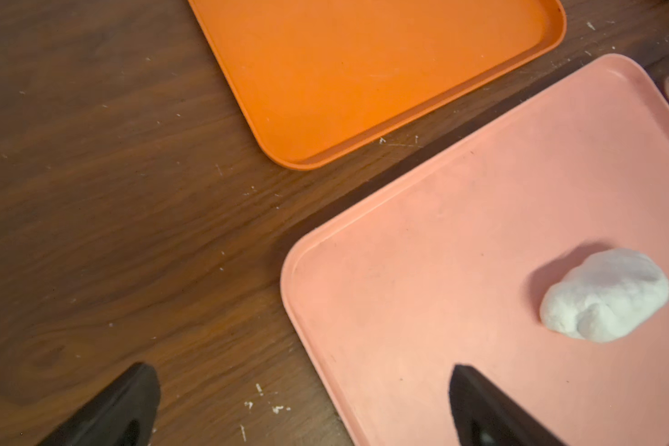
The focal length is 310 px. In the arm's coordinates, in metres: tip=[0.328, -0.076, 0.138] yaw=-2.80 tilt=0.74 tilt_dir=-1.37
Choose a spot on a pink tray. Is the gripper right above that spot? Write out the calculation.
Pink tray: at (451, 255)
Going straight down, the gripper lands at: (276, 308)
Gap right in the image ≈ 0.135 m
Gap up in the image ≈ 0.035 m
Image right, in the arm's axes = (cos(yaw), sin(yaw)) = (cos(-2.80), sin(-2.80)) = (-0.942, -0.335)
Image up, in the arm's axes = (-sin(yaw), cos(yaw)) = (0.335, -0.942)
Move = gap right × image right + gap up × image up = 0.135 × (-0.942, -0.335) + 0.035 × (0.335, -0.942) = (-0.115, -0.078) m
New position = tip + move = (0.328, -0.076) + (-0.115, -0.078) = (0.213, -0.154) m
Length of the move = √((-0.115)² + (-0.078)²) = 0.139 m
Lined up (within 0.02 m)? 0.139 ≥ 0.02, so no
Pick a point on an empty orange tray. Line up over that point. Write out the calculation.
Empty orange tray: at (357, 19)
Going straight down, the gripper lands at: (276, 308)
Gap right in the image ≈ 0.065 m
Gap up in the image ≈ 0.220 m
Image right, in the arm's axes = (cos(yaw), sin(yaw)) = (cos(-2.80), sin(-2.80)) = (-0.942, -0.335)
Image up, in the arm's axes = (-sin(yaw), cos(yaw)) = (0.335, -0.942)
Move = gap right × image right + gap up × image up = 0.065 × (-0.942, -0.335) + 0.220 × (0.335, -0.942) = (0.012, -0.229) m
New position = tip + move = (0.328, -0.076) + (0.012, -0.229) = (0.340, -0.305) m
Length of the move = √(0.012² + (-0.229)²) = 0.229 m
Already lined up (within 0.02 m)? 0.229 ≥ 0.02, so no
